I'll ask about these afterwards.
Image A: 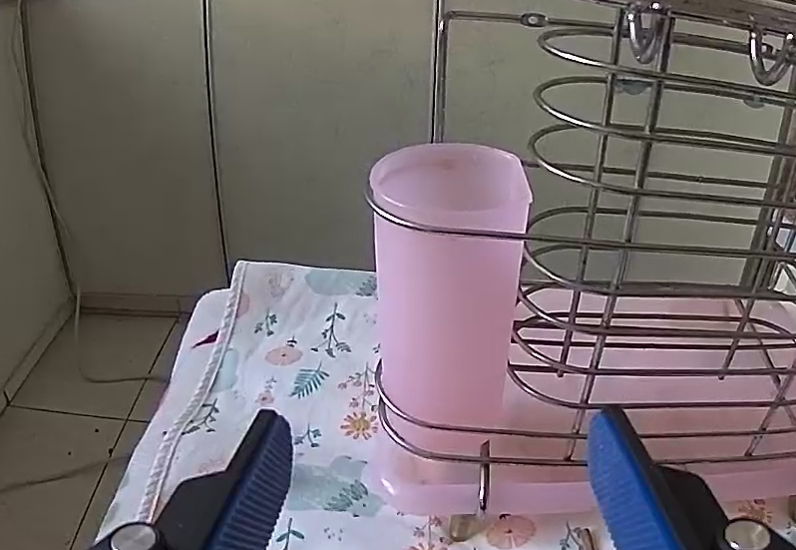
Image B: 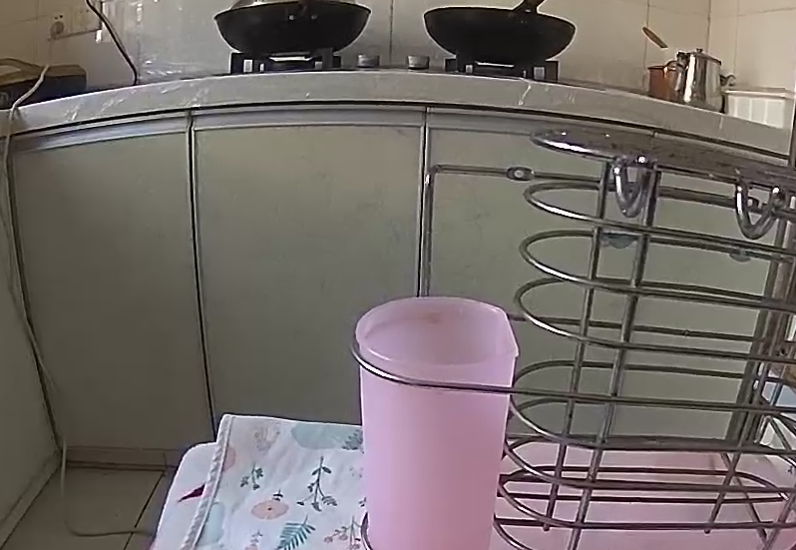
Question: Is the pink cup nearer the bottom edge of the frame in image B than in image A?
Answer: yes

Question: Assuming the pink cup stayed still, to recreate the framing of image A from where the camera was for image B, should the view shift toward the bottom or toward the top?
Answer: toward the bottom

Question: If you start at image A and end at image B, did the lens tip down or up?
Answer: up

